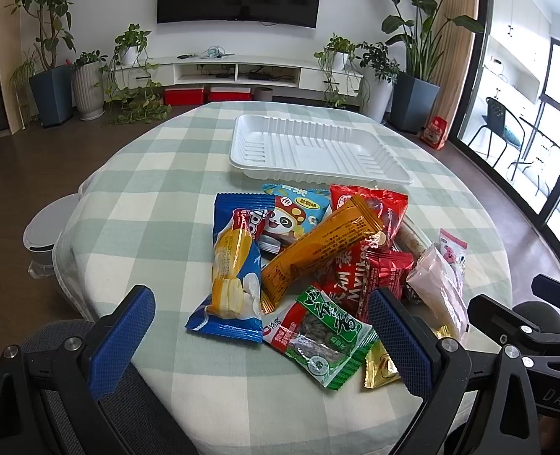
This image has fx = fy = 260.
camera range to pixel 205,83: 1.84 m.
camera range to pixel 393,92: 2.04 m.
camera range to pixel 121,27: 1.33 m.
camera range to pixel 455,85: 1.86 m.
